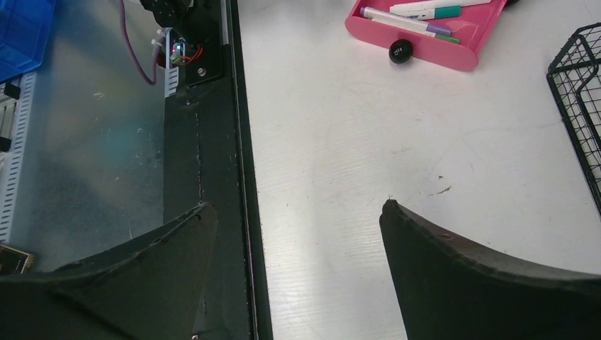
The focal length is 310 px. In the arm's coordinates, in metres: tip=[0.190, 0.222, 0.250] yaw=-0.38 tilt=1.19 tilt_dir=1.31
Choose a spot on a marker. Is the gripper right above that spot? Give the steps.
Marker: pixel (407, 24)
Where the gripper would land: (357, 242)
Error right in the picture ≈ 0.083 m
Error up in the picture ≈ 0.274 m
Picture right, in the arm's axes = (cos(yaw), sin(yaw)) = (cos(-0.38), sin(-0.38)) = (0.929, -0.371)
Picture up, in the arm's axes = (-sin(yaw), cos(yaw)) = (0.371, 0.929)
Move = error right * picture right + error up * picture up = 0.083 * (0.929, -0.371) + 0.274 * (0.371, 0.929) = (0.179, 0.224) m
New position = tip + move = (0.190, 0.222) + (0.179, 0.224) = (0.369, 0.446) m
Distance to move = sqrt(0.179^2 + 0.224^2) = 0.287 m
Lined up (within 0.02 m)? 0.287 >= 0.02, so no
